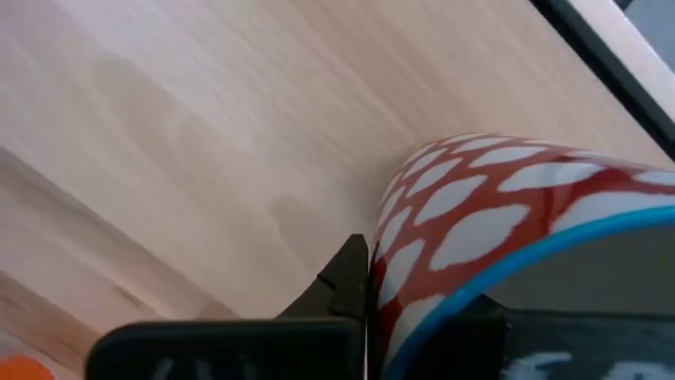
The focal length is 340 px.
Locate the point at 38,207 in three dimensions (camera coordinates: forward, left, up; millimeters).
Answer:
(212, 192, -10)

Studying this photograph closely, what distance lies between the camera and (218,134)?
152 millimetres

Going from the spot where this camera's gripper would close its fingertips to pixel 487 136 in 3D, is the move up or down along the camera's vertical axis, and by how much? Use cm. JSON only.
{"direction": "up", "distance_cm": 3.7}

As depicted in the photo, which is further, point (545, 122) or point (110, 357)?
point (545, 122)

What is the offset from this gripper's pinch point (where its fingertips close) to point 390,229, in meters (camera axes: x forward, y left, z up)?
(-0.020, -0.001, 0.009)

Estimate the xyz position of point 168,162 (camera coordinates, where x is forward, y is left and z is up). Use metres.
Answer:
(0.156, 0.081, 0.014)

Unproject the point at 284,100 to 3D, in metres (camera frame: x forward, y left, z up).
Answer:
(0.147, 0.026, 0.039)

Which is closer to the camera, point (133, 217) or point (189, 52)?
point (189, 52)

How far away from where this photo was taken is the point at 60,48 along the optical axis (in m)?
0.143

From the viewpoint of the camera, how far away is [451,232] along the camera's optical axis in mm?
66

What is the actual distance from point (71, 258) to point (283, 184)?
171mm

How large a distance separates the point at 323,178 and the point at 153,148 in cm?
7.8

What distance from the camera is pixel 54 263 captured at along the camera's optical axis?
0.224 m

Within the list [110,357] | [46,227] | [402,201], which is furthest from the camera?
[46,227]

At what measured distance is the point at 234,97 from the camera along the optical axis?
0.483 feet

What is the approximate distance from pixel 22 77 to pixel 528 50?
0.706 ft

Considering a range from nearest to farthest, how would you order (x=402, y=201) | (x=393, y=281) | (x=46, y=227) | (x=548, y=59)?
1. (x=393, y=281)
2. (x=402, y=201)
3. (x=548, y=59)
4. (x=46, y=227)

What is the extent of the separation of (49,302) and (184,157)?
17.6cm

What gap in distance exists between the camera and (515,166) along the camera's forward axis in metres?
0.075

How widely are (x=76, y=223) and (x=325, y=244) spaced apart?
168 mm

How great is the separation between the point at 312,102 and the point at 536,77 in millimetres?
94

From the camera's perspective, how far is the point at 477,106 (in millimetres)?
146

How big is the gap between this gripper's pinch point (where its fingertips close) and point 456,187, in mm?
38

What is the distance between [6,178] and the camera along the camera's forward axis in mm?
207

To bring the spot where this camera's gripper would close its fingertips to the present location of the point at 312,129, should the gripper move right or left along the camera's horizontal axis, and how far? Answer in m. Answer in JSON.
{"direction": "left", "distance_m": 0.024}

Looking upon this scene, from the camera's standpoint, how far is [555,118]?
0.147 meters

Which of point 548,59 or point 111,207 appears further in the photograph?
point 111,207
